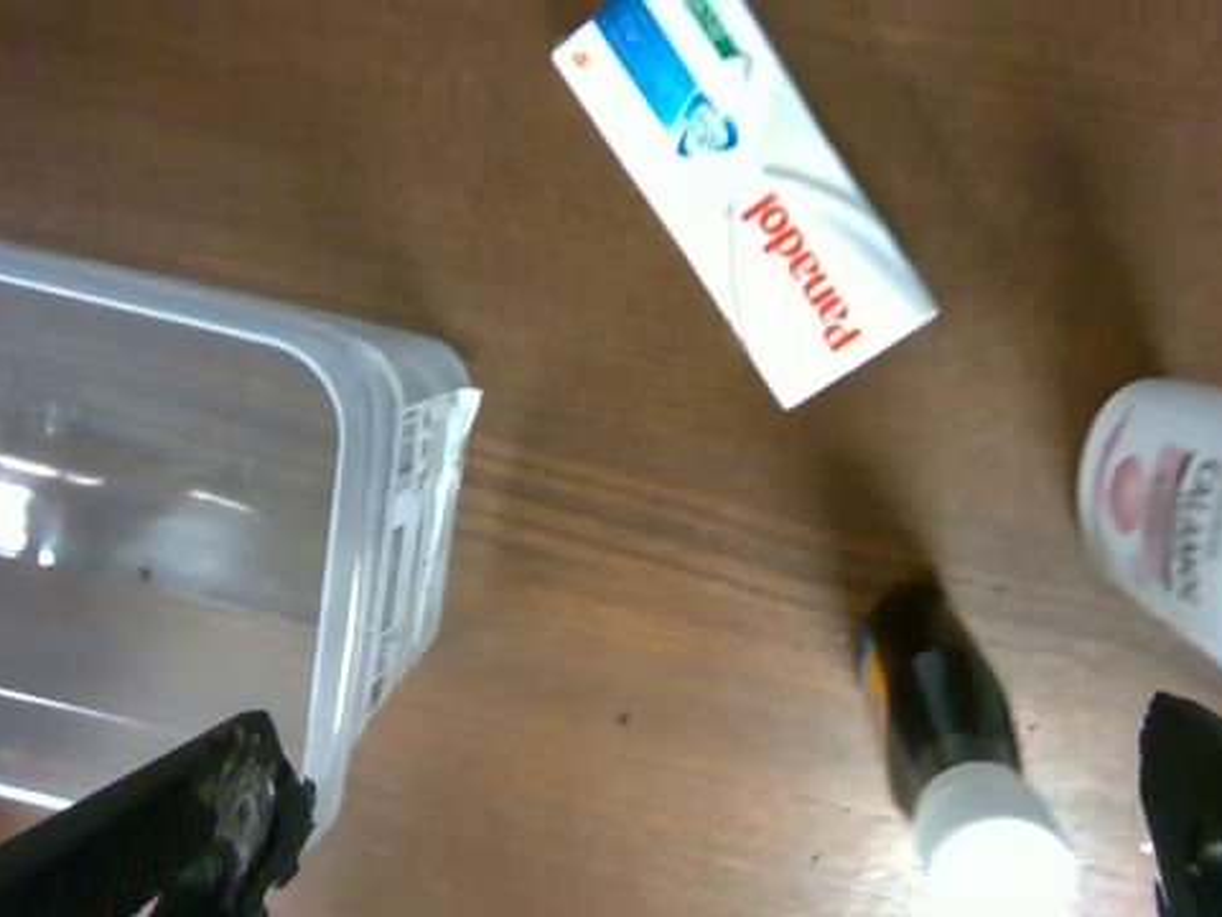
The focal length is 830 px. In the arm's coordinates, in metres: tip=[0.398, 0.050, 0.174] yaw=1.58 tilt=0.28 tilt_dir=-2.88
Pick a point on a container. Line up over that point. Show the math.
Container: at (169, 447)
Going straight down, the gripper lands at: (722, 474)
Gap right in the picture ≈ -0.197 m
Gap up in the picture ≈ 0.006 m
Picture right, in the arm's axes = (cos(yaw), sin(yaw)) = (cos(1.58), sin(1.58)) = (-0.009, 1.000)
Picture up, in the arm's axes = (-sin(yaw), cos(yaw)) = (-1.000, -0.009)
Move = gap right × picture right + gap up × picture up = -0.197 × (-0.009, 1.000) + 0.006 × (-1.000, -0.009) = (-0.004, -0.197) m
Target = tip + move = (0.398, 0.050) + (-0.004, -0.197) = (0.394, -0.147) m
Length of the move = √((-0.004)² + (-0.197)²) = 0.197 m
Lined up to begin with (within 0.02 m)? 0.197 ≥ 0.02, so no
